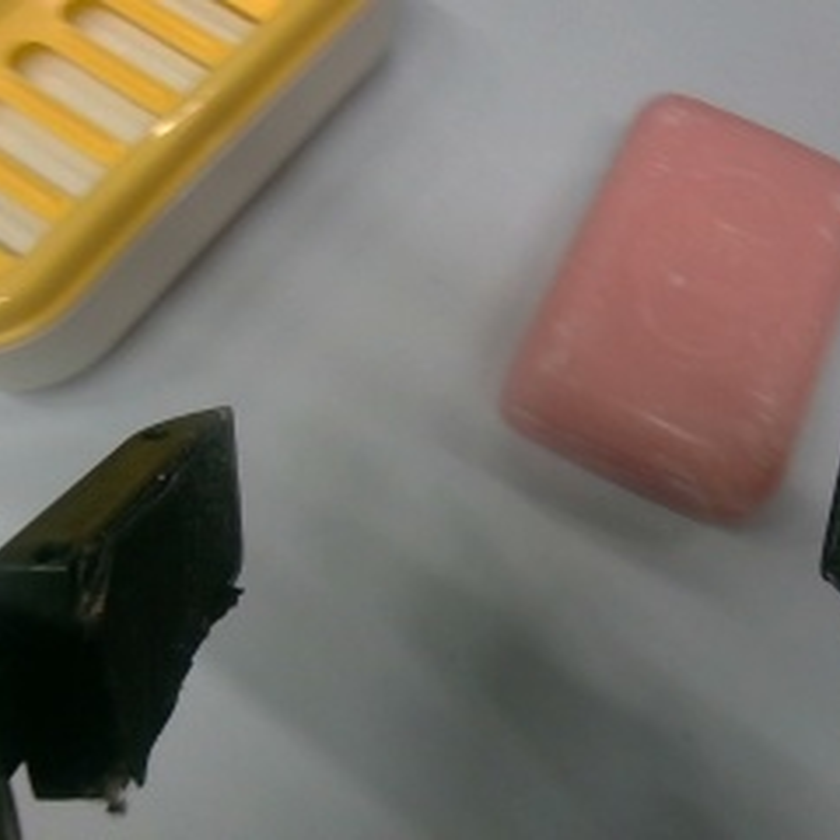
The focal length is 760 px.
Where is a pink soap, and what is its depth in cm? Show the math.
Position in the image: (691, 302)
Edge pixels: (567, 249), (822, 365)
Span in pixels = √((822 − 567)² + (365 − 249)²) = 280 px
Physical span ≈ 5.2 cm
Distance from the camera = focal length × physical span / span in pixels = 760 × 5.2 / 280 = 14.1 cm
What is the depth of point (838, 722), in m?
0.147
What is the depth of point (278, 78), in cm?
14.6
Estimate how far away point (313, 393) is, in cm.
16.1
